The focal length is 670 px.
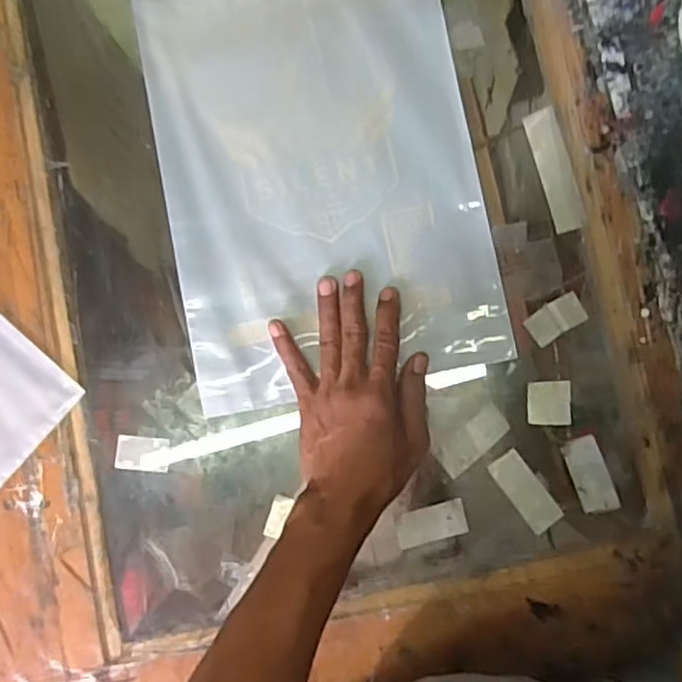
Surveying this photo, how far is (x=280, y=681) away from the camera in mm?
403

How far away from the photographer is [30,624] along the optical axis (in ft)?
1.745

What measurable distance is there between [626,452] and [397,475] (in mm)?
180

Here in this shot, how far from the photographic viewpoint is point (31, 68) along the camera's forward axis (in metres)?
0.567

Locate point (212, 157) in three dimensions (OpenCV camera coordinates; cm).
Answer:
(-10.4, -14.9, 53.9)

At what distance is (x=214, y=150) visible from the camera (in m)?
0.539

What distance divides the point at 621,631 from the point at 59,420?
1.516 feet

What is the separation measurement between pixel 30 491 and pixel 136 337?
145 millimetres

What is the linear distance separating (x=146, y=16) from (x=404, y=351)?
350mm

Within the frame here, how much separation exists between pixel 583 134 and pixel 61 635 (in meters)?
0.568

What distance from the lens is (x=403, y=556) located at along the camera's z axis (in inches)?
20.32

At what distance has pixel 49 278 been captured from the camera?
0.550 m

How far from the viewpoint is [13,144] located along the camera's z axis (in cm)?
55.7

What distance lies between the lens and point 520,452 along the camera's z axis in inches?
20.52

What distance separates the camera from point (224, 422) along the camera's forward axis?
0.538m

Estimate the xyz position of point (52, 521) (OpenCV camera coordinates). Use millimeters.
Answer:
(-225, 140, 533)

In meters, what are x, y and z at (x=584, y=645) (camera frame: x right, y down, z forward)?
(0.182, 0.228, 0.506)

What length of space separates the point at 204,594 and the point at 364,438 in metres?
0.187
